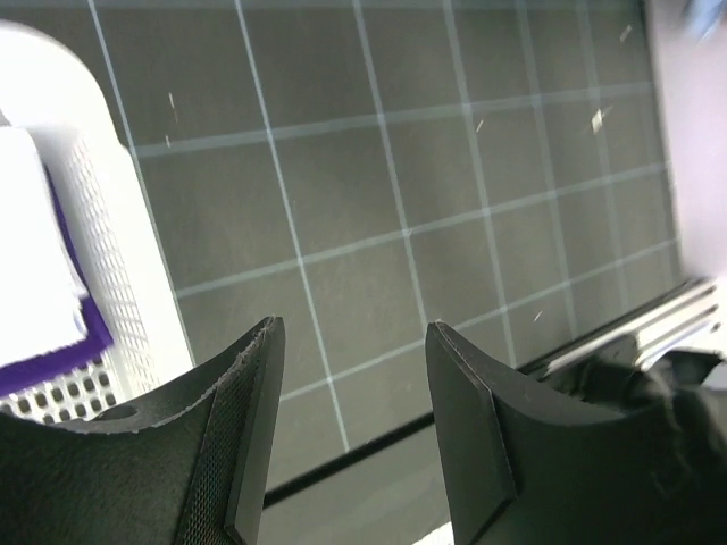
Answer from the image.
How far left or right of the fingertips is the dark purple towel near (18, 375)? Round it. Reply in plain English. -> Laterally, the dark purple towel near (18, 375) lies away from the gripper tips by 21 centimetres to the left.
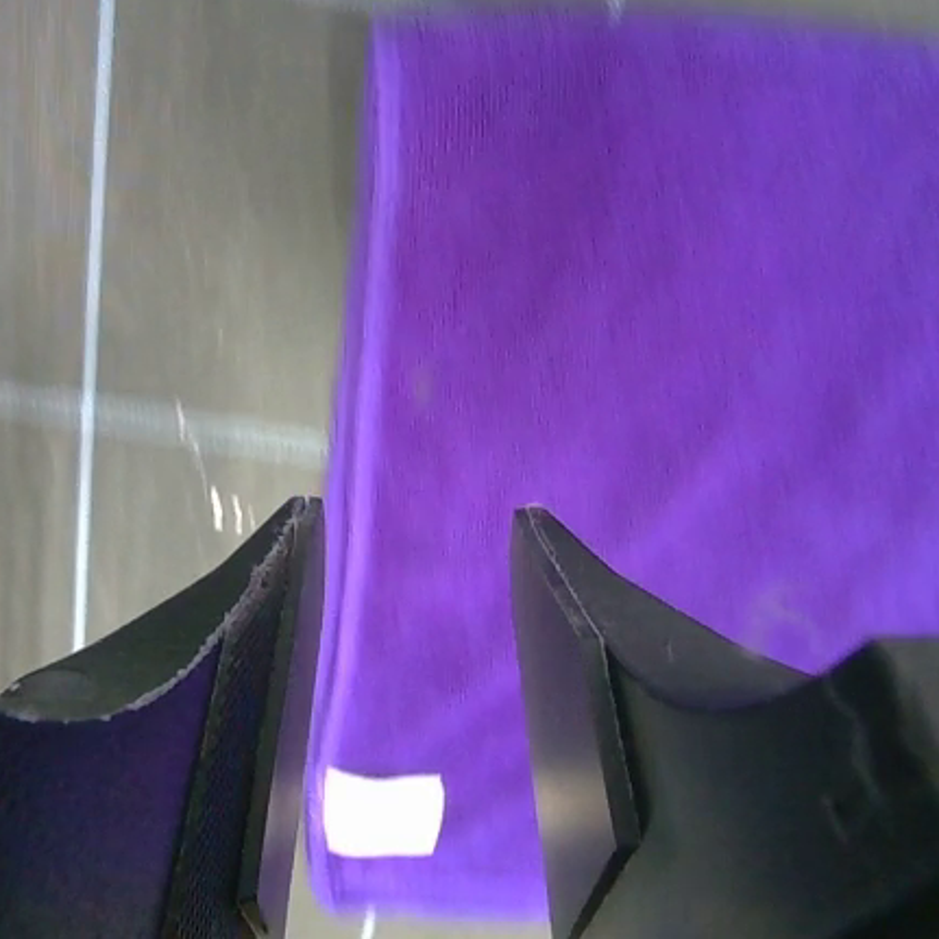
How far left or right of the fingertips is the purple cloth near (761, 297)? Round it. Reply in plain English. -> Laterally, the purple cloth lies away from the gripper tips by 8 centimetres to the right.
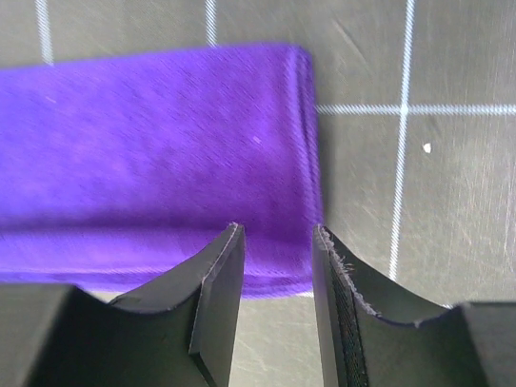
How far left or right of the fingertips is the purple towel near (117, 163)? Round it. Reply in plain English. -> Laterally, the purple towel lies away from the gripper tips by 10 centimetres to the left.
